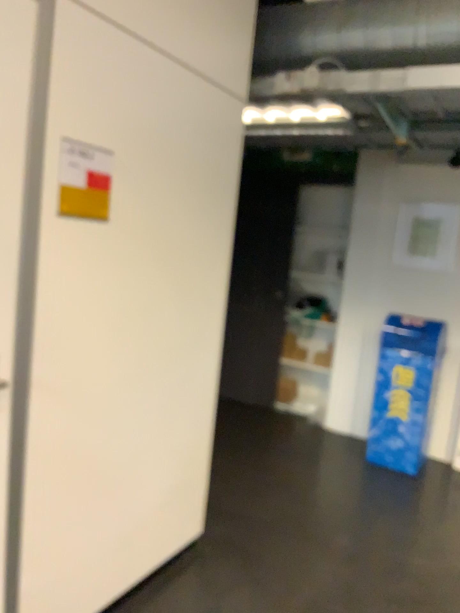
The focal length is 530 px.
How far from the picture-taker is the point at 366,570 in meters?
2.50

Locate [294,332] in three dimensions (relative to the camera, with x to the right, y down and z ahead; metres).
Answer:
(0.58, 0.26, 4.79)

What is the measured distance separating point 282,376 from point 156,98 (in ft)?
11.1

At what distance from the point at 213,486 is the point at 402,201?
2523mm

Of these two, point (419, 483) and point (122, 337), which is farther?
point (419, 483)

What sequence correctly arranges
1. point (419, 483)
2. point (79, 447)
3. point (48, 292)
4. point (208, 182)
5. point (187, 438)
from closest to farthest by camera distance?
point (48, 292) < point (79, 447) < point (208, 182) < point (187, 438) < point (419, 483)

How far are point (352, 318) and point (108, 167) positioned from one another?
2999 mm

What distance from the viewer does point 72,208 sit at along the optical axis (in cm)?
155

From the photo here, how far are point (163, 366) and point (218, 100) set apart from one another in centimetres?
110

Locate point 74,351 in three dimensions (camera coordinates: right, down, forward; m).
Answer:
(-0.49, 0.15, 1.65)

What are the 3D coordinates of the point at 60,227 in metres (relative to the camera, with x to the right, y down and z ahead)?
(-0.50, -0.22, 1.52)

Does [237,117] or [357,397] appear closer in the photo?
[237,117]

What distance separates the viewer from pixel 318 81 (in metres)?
2.22

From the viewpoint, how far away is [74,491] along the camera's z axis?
1743mm

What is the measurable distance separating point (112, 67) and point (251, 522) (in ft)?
7.45

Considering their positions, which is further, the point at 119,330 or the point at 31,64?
the point at 119,330

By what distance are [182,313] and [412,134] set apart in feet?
5.31

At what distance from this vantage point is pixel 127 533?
2043 millimetres

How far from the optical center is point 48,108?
4.69ft

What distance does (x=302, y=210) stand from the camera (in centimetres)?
477

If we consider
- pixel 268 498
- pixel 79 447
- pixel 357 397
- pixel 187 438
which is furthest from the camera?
pixel 357 397

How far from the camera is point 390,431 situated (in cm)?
370

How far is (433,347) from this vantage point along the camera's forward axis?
356 centimetres
